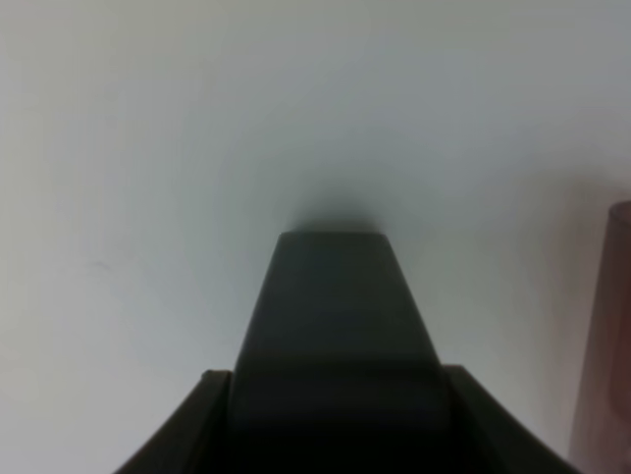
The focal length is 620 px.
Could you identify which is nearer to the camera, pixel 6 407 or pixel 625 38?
pixel 625 38

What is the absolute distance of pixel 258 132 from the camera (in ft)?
0.543

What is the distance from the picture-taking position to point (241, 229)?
171 millimetres

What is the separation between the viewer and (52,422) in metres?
0.183

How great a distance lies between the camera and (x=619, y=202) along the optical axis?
0.169 m

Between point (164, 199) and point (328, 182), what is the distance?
0.045 metres

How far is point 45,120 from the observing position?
0.165 meters

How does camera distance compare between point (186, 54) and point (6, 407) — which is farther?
point (6, 407)

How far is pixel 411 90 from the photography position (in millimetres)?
163

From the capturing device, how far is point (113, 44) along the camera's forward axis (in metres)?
0.160

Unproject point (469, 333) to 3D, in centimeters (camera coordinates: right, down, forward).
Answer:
(4.4, 2.7, 17.7)

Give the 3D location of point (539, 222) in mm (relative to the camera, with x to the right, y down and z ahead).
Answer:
(61, -4, 170)

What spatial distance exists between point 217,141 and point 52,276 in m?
0.060

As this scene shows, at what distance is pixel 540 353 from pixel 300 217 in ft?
0.258

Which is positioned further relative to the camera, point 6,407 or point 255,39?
point 6,407

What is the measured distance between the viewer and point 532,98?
163mm

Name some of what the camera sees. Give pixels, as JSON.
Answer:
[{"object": "bottle", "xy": [616, 357]}]

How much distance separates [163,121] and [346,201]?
53 mm
